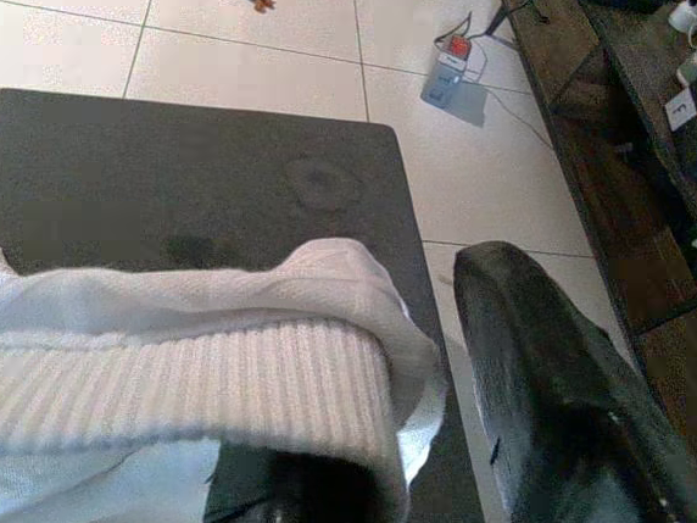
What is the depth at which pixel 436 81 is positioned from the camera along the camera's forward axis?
1.199 metres

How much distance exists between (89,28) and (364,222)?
0.977 metres

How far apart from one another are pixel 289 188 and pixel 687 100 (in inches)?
30.68

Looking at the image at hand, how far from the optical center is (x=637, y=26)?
3.414 ft

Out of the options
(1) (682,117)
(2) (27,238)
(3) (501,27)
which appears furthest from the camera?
(3) (501,27)

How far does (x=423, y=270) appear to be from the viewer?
0.560 metres

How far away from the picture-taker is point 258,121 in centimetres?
61.5

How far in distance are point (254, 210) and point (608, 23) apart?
0.919 metres

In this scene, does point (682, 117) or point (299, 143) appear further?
point (682, 117)

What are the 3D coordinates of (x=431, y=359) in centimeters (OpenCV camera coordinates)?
(1.2, 1.4, 7.2)

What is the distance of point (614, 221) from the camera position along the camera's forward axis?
3.290 feet

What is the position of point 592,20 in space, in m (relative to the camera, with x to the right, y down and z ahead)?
(0.509, -0.503, 1.021)

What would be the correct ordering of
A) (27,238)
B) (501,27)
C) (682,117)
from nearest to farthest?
(27,238), (682,117), (501,27)

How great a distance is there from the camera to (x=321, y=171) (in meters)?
0.595

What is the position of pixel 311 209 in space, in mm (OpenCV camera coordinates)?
(-42, -59, 559)

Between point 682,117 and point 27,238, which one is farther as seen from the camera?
point 682,117

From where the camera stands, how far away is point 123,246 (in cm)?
48.2

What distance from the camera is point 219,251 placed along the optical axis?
0.504 meters

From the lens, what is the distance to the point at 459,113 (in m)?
1.265

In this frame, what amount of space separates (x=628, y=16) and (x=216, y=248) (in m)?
1.049

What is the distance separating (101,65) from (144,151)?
27.54 inches

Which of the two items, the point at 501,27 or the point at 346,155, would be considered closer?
the point at 346,155

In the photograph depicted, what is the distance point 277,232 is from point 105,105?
268mm
